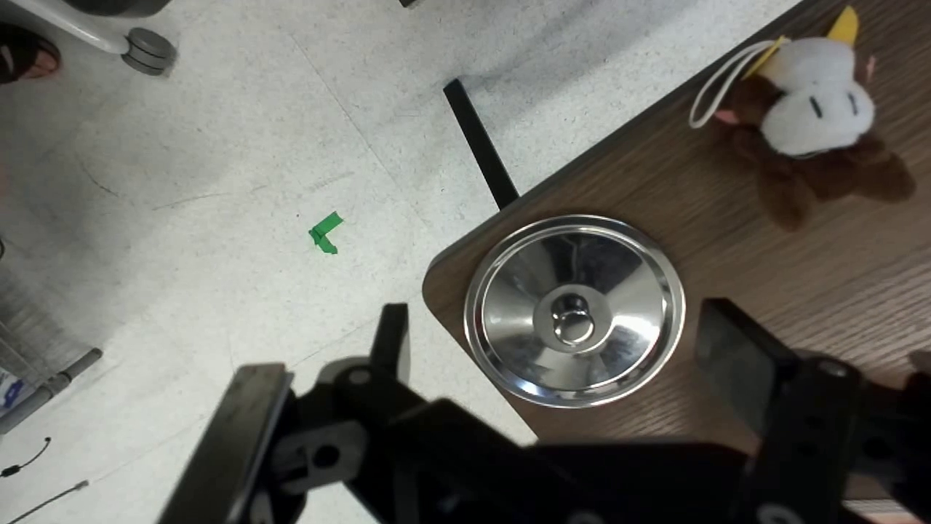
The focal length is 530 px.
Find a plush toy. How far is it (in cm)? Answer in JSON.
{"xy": [800, 115], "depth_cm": 16.8}
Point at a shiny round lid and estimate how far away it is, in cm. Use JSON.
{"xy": [577, 297], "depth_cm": 24.0}
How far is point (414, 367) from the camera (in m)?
1.171
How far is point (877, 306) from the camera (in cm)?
22.6
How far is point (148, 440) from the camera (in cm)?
129.7
